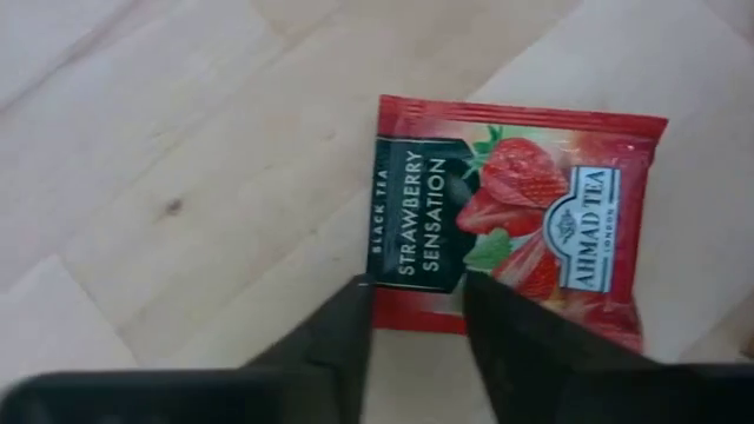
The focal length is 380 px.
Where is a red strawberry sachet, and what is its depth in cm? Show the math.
Position in the image: (511, 183)
Edge pixels: (372, 209), (638, 233)
Size in pixels = sqrt((638 - 372)^2 + (233 - 209)^2) = 267 px
True size: about 5.6 cm
Depth = focal length * true size / size in pixels = 380 * 5.6 / 267 = 8.0 cm
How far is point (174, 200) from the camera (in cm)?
9.4
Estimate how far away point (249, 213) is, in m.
0.094
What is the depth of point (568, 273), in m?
0.079
